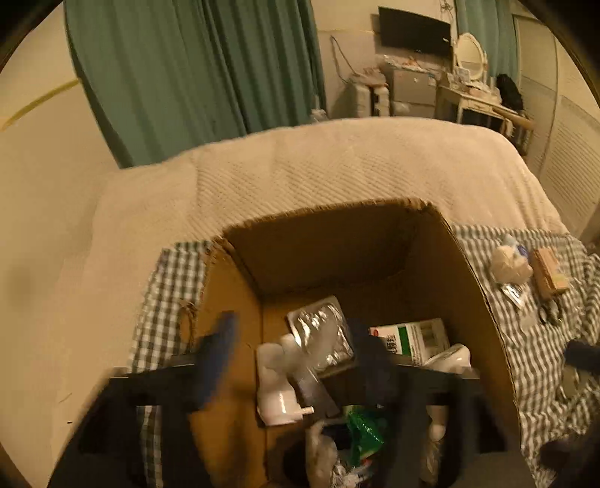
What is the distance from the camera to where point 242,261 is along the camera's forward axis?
9.84 inches

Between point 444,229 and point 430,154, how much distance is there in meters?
0.32

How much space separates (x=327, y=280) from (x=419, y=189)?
25.1 centimetres

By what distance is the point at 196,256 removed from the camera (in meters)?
0.36

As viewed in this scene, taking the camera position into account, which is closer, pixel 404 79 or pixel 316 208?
pixel 316 208

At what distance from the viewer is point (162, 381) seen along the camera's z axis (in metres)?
0.07

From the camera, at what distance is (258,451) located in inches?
7.20

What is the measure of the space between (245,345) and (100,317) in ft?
1.08

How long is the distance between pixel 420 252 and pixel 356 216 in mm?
90

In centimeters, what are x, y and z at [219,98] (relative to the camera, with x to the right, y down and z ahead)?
(-62.9, -140.5, 162.7)

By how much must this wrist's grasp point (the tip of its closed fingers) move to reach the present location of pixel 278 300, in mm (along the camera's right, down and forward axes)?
(-16, 26, 185)

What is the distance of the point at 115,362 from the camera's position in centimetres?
27.4

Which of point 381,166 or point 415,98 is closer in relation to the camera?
point 381,166

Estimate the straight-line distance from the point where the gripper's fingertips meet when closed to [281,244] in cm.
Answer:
11.7

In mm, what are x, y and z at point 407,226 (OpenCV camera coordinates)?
(123, -31, 221)

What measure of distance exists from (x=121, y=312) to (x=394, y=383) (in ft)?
1.39

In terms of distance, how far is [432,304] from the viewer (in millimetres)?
208

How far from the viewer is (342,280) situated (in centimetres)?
29.7

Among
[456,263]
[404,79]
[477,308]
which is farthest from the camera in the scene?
[404,79]

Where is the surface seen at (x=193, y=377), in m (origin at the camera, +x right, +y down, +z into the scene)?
(-0.036, 0.045, 0.072)

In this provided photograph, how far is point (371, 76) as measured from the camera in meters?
1.34

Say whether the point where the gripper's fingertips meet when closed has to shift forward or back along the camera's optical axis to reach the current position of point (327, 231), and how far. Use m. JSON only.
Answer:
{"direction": "forward", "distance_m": 0.097}

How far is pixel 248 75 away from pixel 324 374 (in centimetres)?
231.0

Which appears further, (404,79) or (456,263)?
(404,79)

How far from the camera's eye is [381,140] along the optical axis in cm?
43.0

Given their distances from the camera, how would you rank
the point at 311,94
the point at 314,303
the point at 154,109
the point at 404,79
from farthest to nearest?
the point at 311,94
the point at 404,79
the point at 154,109
the point at 314,303

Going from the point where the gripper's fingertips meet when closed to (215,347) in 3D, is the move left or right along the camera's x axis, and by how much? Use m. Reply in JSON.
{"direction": "left", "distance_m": 0.033}
